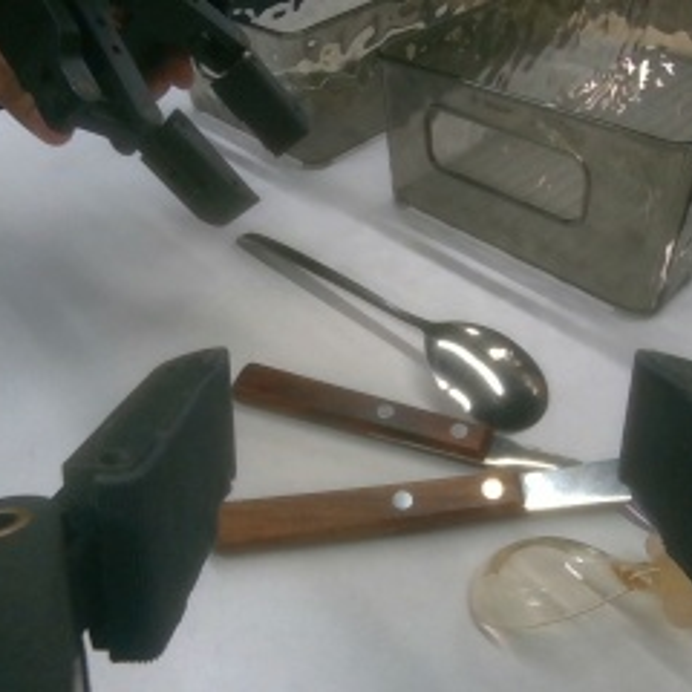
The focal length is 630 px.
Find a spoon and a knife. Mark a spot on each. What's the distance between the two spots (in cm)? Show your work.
Spoon: at (485, 367), depth: about 23.0 cm
Knife: at (382, 511), depth: about 19.1 cm
Offset across the image: about 5.7 cm
Depth offset = 23.0 - 19.1 = 3.9 cm
Total distance = sqrt(offset across the image^2 + depth offset^2) = sqrt(5.7^2 + 3.9^2) = 6.9 cm
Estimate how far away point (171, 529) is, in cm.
7.3
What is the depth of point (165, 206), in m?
0.353
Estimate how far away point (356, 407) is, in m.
0.221
